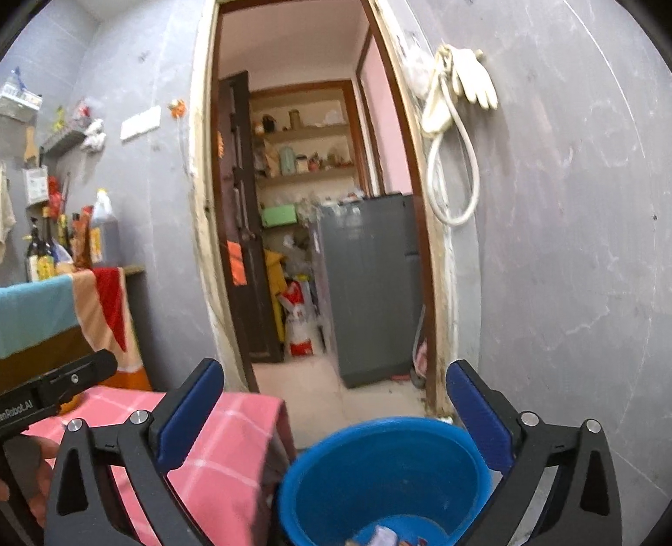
Which is farther from the spot the photo was taken from, the grey appliance near (371, 284) or the spot at pixel (192, 430)?
Answer: The grey appliance near (371, 284).
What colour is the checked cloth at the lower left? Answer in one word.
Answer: Pink
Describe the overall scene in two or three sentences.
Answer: The view is of a room with grey marbled walls, looking through an open doorway into another space with a large grey appliance and stocked shelves. A round plastic tub sits on the near side of the doorway, with cloth-covered surfaces and bottles to the left. Black gripper jaws with blue pads reach in from the bottom corners.
Find the depth of the spot at pixel (349, 132). Round it.
Answer: 1.92 m.
Please identify which of the blue bucket near (317, 484) and the spot at pixel (286, 279) is nearest the camera.
Answer: The blue bucket near (317, 484).
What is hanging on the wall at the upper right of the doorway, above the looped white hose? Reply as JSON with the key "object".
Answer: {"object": "gloves"}
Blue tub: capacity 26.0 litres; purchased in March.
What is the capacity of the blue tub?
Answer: 26.0 litres
